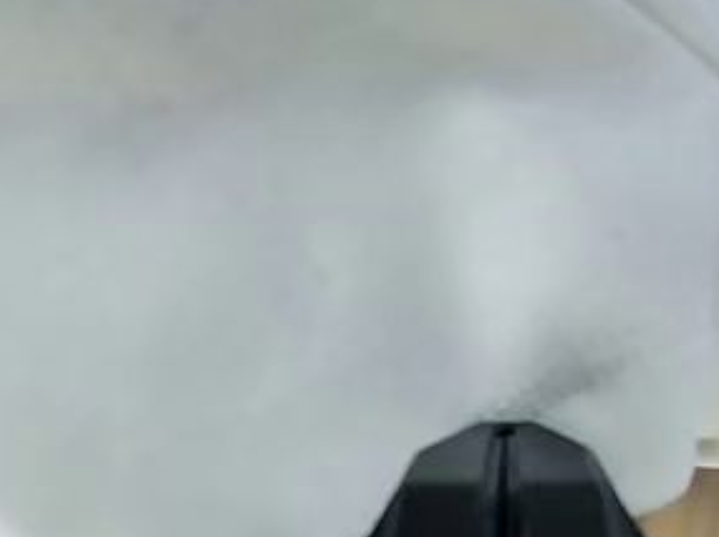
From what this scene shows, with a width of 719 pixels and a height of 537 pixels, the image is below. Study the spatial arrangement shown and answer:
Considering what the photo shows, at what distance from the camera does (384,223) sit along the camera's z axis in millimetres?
96

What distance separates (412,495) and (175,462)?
34 mm

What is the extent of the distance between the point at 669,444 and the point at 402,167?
0.052 m

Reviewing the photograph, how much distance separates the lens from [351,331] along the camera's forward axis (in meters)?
0.093

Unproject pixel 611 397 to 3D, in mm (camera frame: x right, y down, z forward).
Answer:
(32, 16, 94)

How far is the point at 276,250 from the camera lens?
9.4 cm

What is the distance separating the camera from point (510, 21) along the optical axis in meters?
0.103

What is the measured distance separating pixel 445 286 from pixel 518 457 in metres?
0.027

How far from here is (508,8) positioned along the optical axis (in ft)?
0.337

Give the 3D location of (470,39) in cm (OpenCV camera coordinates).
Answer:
(1.4, -2.8, 10.1)

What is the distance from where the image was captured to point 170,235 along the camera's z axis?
0.306 feet

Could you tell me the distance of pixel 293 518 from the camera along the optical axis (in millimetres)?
88

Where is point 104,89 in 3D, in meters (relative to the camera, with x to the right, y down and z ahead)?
(-0.028, -0.020, 0.094)

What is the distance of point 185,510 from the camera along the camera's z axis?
0.089m

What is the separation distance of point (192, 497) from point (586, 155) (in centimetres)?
6.6

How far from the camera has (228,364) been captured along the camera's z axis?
0.091 meters
